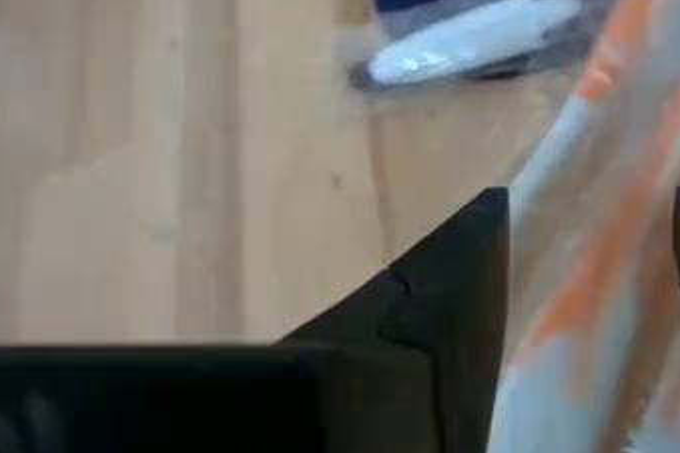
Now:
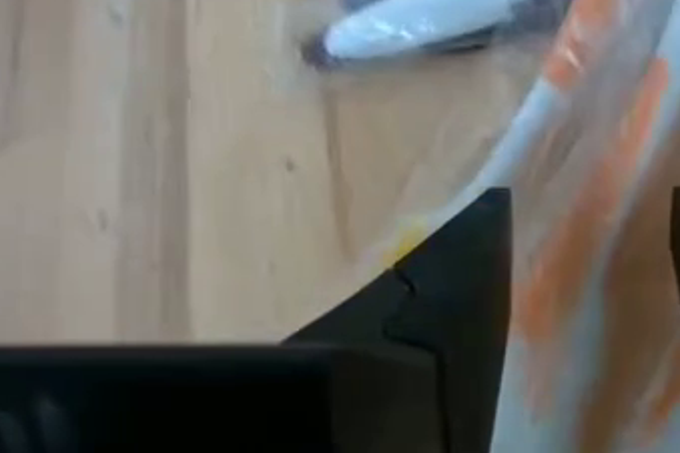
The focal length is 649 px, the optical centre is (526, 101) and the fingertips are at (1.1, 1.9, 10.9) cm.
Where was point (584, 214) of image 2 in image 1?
[617, 220]
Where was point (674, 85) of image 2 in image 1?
out of view
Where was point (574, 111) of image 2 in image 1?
[608, 126]
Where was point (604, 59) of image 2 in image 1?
[636, 77]
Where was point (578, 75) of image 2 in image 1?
[611, 92]
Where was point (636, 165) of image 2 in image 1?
[666, 174]
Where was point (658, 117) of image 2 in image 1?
out of view
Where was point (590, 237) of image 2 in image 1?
[622, 241]
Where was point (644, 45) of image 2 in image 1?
[674, 64]
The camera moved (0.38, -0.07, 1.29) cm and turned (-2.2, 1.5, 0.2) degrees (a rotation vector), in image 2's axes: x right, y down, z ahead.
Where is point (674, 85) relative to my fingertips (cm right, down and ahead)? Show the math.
Match in image 1: out of view, so can't triangulate
Estimated depth ≈ 12.0 cm
Right of the camera = (x - centre x) * depth / focal length = (674 - 526) * 12.0 / 649 = 2.7 cm
Down from the camera = (y - centre y) * depth / focal length = (85 - 101) * 12.0 / 649 = -0.3 cm
From the fingertips = (right, down, depth) - fingertips = (2.7, -0.3, 12.0) - (1.1, 1.9, 10.9) = (1.6, -2.2, 1.1) cm
Is that point where the fingertips would close? no
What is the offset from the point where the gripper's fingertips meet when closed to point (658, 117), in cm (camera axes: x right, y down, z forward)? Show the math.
Match in image 1: out of view, so can't triangulate
Estimated depth ≈ 12.0 cm
Right of the camera = (x - centre x) * depth / focal length = (658 - 526) * 12.0 / 649 = 2.4 cm
Down from the camera = (y - centre y) * depth / focal length = (117 - 101) * 12.0 / 649 = 0.3 cm
From the fingertips = (right, down, depth) - fingertips = (2.4, 0.3, 12.0) - (1.1, 1.9, 10.9) = (1.3, -1.6, 1.1) cm
Is that point where the fingertips would close? no
